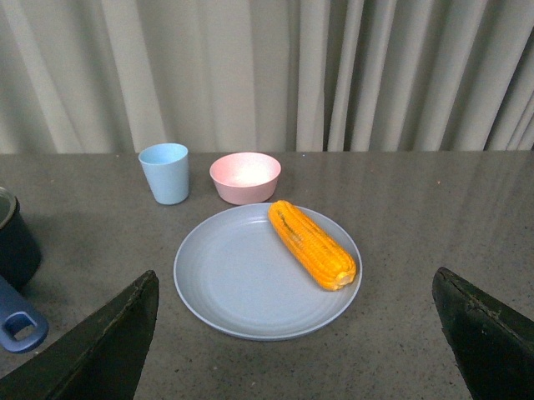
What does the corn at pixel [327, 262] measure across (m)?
0.048 m.
